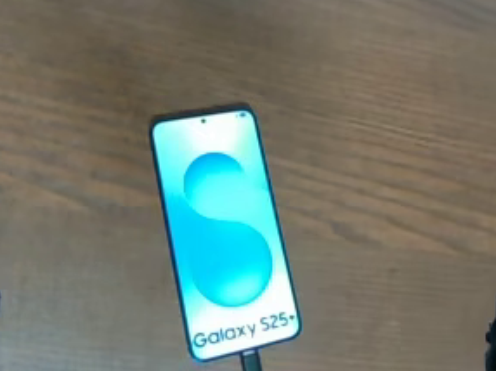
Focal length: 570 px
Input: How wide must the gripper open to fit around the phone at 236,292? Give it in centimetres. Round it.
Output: around 7 centimetres
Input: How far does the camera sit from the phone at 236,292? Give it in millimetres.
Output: around 366 millimetres
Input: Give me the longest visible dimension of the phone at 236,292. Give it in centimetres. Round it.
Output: around 16 centimetres
